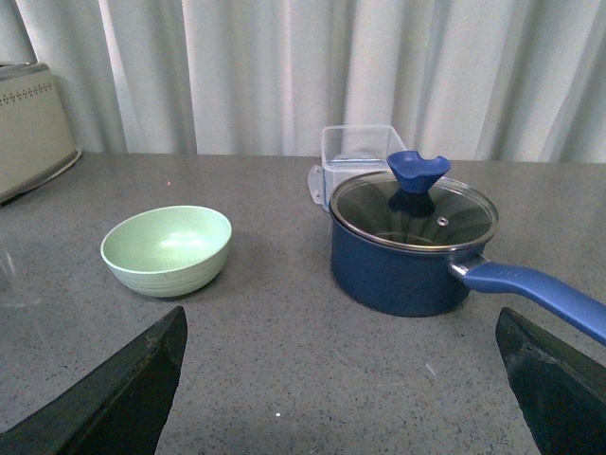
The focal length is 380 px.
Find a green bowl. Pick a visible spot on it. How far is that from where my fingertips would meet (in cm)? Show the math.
Where the fingertips would meet: pixel (333, 317), depth ~ 10.0 cm
Green bowl: pixel (165, 251), depth ~ 44.8 cm
Ahead = object depth - fingertip depth = 44.8 - 10.0 = 34.8 cm
Right of the fingertips ~ -17.3 cm
Down from the fingertips ~ 0.1 cm
Total distance = sqrt(ahead**2 + right**2 + down**2) = sqrt(34.8**2 + (-17.3)**2 + 0.1**2) = 38.9 cm
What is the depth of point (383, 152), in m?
0.730
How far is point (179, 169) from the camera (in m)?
0.707
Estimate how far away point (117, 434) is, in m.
0.070
